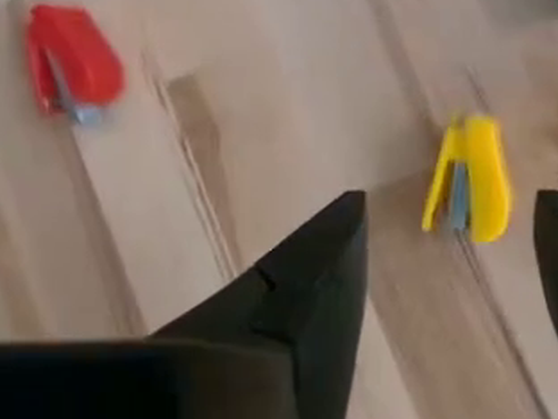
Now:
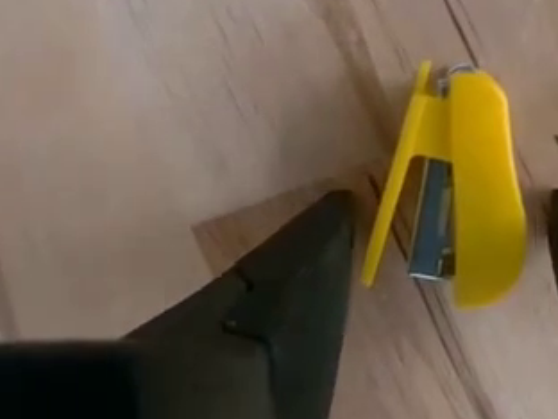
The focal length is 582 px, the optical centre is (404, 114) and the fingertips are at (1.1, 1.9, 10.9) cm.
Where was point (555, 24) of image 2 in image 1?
[532, 88]
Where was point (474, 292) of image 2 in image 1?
[483, 235]
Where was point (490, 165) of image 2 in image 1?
[490, 163]
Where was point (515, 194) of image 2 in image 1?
[505, 179]
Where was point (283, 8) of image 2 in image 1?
[382, 86]
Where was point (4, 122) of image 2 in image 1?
[242, 148]
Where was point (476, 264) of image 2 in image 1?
[483, 219]
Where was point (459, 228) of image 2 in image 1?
[472, 199]
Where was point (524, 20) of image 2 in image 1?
[515, 86]
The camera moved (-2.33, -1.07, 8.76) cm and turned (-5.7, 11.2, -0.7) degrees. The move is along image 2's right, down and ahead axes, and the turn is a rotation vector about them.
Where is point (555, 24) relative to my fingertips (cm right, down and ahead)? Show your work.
Same point in image 1: (532, 88)
Lens distortion: small
Corrected for the turn = (532, 88) rotated by (5.7, -11.2, 0.7) degrees = (417, 32)
Disparity in x = 417 − 555 = -138 px
Pixels from centre = 417 − 404 = 13 px
Depth = (focal length × move right − pixels from centre × move ahead) / disparity = (582 × (-2.33) − 13 × 8.76) / (-138) = (-1356.06 − 113.88) / (-138) = -1469.94 / (-138) = 10.7 cm
Right of the camera = (x − centre x) × depth / focal length = (555 − 404) × 10.7 / 582 = 2.8 cm
Down from the camera = (y − centre y) × depth / focal length = (24 − 114) × 10.7 / 582 = -1.7 cm
Offset = (right, down, depth) − fingertips = (2.8, -1.7, 10.7) − (1.1, 1.9, 10.9) = (1.7, -3.6, -0.2) cm
Is that point where the fingertips would close? no
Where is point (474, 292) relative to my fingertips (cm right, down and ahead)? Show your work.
Same point in image 1: (483, 235)
Lens distortion: small
Corrected for the turn = (483, 235) rotated by (5.7, -11.2, 0.7) degrees = (367, 175)
Disparity in y = 175 − 292 = -117 px
Pixels from centre = 175 − 114 = 61 px
Depth = (focal length × move down − pixels from centre × move ahead) / disparity = (582 × (-1.07) − 61 × 8.76) / (-117) = (-622.74 − 534.36) / (-117) = -1157.1 / (-117) = 9.9 cm
Right of the camera = (x − centre x) × depth / focal length = (474 − 404) × 9.9 / 582 = 1.2 cm
Down from the camera = (y − centre y) × depth / focal length = (292 − 114) × 9.9 / 582 = 3.0 cm
Offset = (right, down, depth) − fingertips = (1.2, 3.0, 9.9) − (1.1, 1.9, 10.9) = (0.1, 1.1, -1.0) cm
Is that point where the fingertips would close? yes
